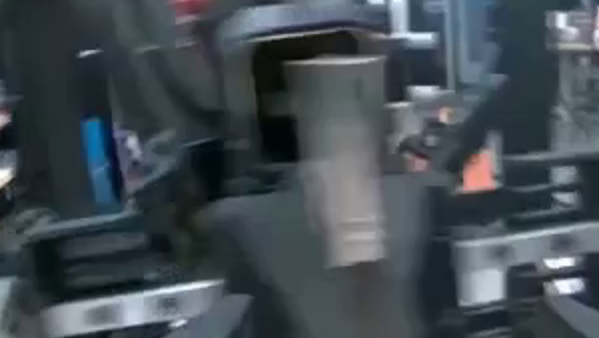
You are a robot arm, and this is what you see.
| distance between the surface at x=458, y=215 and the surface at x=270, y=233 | 7.0 centimetres |
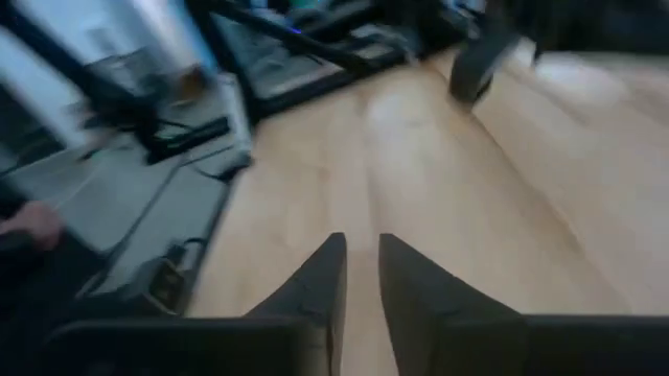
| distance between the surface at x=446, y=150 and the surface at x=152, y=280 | 31.9 centimetres |
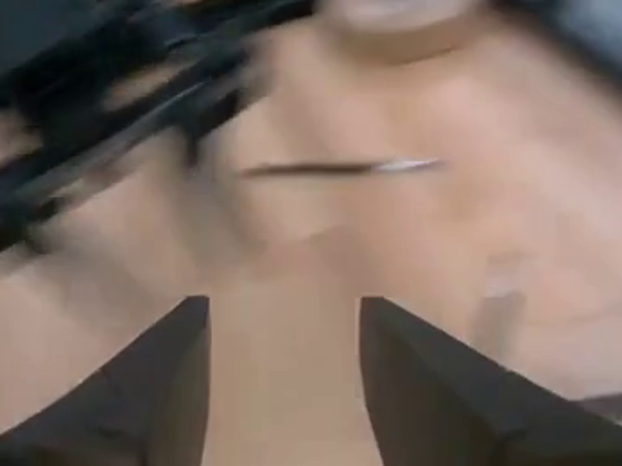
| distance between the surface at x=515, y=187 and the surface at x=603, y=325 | 11.8 centimetres |
